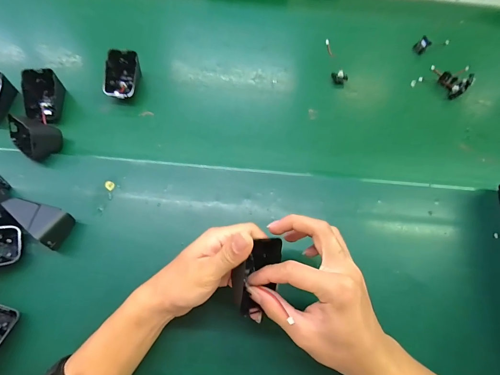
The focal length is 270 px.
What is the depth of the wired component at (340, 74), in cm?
43.5
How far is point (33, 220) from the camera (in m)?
0.283
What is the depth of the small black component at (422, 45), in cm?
46.8
